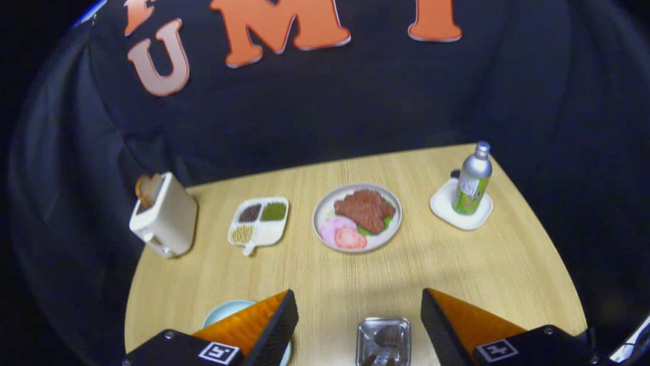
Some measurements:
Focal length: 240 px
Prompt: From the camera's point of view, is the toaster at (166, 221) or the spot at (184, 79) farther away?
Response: spot at (184, 79)

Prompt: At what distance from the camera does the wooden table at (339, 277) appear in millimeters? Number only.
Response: 447

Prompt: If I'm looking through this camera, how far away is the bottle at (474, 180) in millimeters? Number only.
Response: 400

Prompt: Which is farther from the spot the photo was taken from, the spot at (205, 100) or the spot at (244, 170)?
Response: spot at (244, 170)

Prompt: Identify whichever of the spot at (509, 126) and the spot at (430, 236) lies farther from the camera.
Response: spot at (509, 126)

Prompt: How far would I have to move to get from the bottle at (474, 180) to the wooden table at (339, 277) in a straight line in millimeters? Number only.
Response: 343

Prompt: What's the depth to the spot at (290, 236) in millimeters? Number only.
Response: 559

